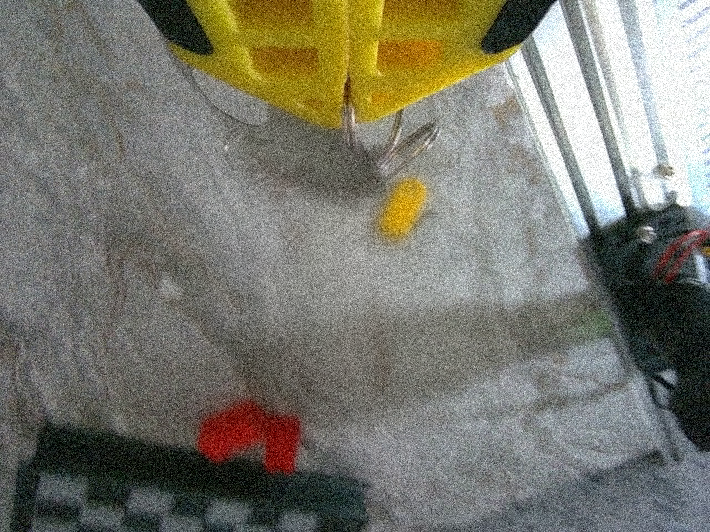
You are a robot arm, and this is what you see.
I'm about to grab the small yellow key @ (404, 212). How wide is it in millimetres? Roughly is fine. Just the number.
27
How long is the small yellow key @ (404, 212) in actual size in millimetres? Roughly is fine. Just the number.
51
